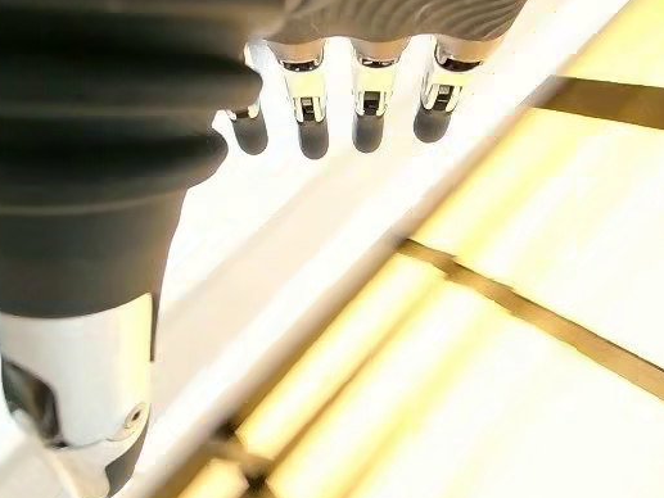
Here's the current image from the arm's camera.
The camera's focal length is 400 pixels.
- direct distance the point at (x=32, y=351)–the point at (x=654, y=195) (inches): 45.2
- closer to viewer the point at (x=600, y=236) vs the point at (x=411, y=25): point at (x=411, y=25)
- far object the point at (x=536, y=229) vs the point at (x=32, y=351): point at (x=536, y=229)
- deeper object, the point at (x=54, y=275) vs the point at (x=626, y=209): point at (x=626, y=209)
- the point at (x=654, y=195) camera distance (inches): 36.5
